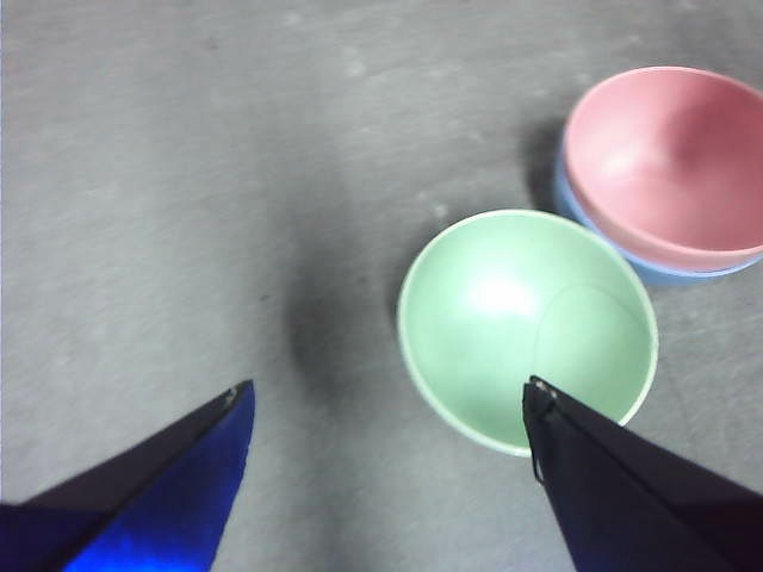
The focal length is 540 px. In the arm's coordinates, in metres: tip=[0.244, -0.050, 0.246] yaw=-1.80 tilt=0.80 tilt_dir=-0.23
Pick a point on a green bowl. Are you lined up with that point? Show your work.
Green bowl: at (525, 328)
Spot straight below the gripper: (392, 487)
Gap right in the picture ≈ 0.096 m
Gap up in the picture ≈ 0.104 m
Picture right, in the arm's axes = (cos(yaw), sin(yaw)) = (cos(-1.80), sin(-1.80)) = (-0.227, -0.974)
Picture up, in the arm's axes = (-sin(yaw), cos(yaw)) = (0.974, -0.227)
Move = gap right * picture right + gap up * picture up = 0.096 * (-0.227, -0.974) + 0.104 * (0.974, -0.227) = (0.080, -0.117) m
New position = tip + move = (0.244, -0.050) + (0.080, -0.117) = (0.324, -0.167) m
Length of the move = sqrt(0.080^2 + (-0.117)^2) = 0.142 m
Lined up (within 0.02 m)? 0.142 >= 0.02, so no
